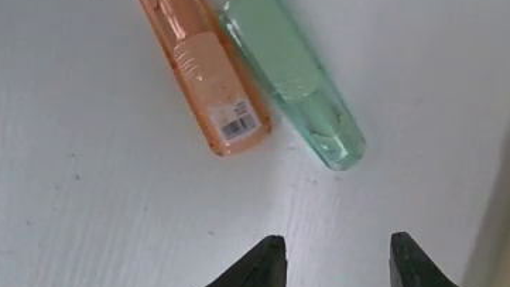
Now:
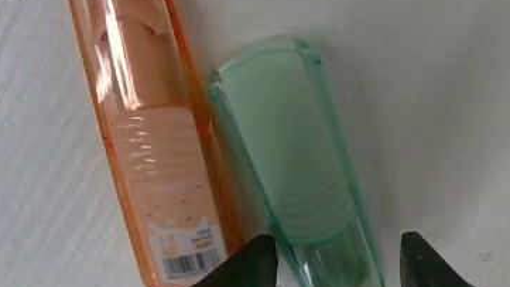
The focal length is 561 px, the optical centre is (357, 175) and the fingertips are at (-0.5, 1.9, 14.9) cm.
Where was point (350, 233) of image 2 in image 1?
[323, 92]
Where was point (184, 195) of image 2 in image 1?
[222, 83]
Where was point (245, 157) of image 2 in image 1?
[250, 56]
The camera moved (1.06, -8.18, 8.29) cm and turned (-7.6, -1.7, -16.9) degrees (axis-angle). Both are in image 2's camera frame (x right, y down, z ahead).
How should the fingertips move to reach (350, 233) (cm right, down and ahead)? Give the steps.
Match in image 1: (323, 92)
Lens distortion: small
Corrected for the turn = (323, 92) rotated by (7.6, 1.7, 16.9) degrees = (376, 11)
Disparity in y = 11 - 233 = -222 px
Pixels from centre = 11 - 175 = -164 px
Depth = (focal length * move down - pixels from centre * move ahead) / disparity = (561 * (-8.18) - (-164) * 8.29) / (-222) = (-4588.98 - (-1359.56)) / (-222) = -3229.42 / (-222) = 14.5 cm
Right of the camera = (x - centre x) * depth / focal length = (350 - 357) * 14.5 / 561 = -0.2 cm
Down from the camera = (y - centre y) * depth / focal length = (233 - 175) * 14.5 / 561 = 1.5 cm
From the fingertips = (right, down, depth) - fingertips = (-0.2, 1.5, 14.5) - (-0.5, 1.9, 14.9) = (0.3, -0.4, -0.4) cm
Between the fingers? yes
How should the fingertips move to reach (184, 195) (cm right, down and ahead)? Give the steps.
Match in image 1: (222, 83)
Lens distortion: small
Corrected for the turn = (222, 83) rotated by (7.6, 1.7, 16.9) degrees = (279, -28)
Disparity in y = -28 - 195 = -223 px
Pixels from centre = -28 - 175 = -203 px
Depth = (focal length * move down - pixels from centre * move ahead) / disparity = (561 * (-8.18) - (-203) * 8.29) / (-223) = (-4588.98 - (-1682.87)) / (-223) = -2906.11 / (-223) = 13.0 cm
Right of the camera = (x - centre x) * depth / focal length = (184 - 357) * 13.0 / 561 = -4.0 cm
Down from the camera = (y - centre y) * depth / focal length = (195 - 175) * 13.0 / 561 = 0.5 cm
From the fingertips = (right, down, depth) - fingertips = (-4.0, 0.5, 13.0) - (-0.5, 1.9, 14.9) = (-3.5, -1.4, -1.9) cm
Between the fingers? no
